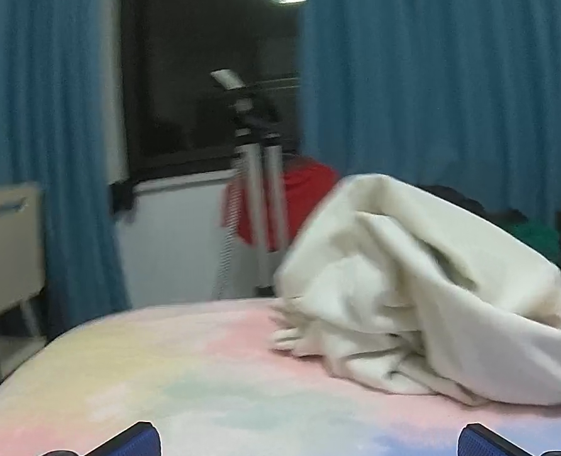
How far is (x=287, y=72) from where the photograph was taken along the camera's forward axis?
1851 mm

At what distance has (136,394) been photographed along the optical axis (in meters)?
0.500

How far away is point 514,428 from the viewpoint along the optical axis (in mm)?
375

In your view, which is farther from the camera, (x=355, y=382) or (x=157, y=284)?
(x=157, y=284)

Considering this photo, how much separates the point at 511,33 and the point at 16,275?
1.994m

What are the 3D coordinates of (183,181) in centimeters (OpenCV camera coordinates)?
(-39.0, -19.4, 187.0)

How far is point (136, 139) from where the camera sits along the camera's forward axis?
196.2 cm

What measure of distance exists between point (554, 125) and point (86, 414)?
1.882 m

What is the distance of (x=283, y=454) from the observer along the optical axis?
0.380 metres

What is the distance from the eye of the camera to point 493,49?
5.432 ft

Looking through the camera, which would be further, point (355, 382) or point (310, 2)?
point (310, 2)

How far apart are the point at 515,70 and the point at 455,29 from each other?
290mm

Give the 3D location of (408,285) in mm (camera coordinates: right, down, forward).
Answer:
(131, 57, 470)

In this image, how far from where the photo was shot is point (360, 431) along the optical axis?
1.344 feet

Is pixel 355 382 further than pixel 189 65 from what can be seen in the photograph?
No

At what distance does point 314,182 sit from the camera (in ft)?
4.823

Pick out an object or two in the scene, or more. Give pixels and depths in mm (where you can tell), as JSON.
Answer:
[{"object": "dark window", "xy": [206, 34]}, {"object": "chair", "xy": [7, 246], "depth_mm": 1249}, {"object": "tripod", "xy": [253, 190], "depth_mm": 1308}, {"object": "pastel tie-dye bedspread", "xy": [243, 380]}]

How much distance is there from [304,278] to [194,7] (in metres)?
1.700
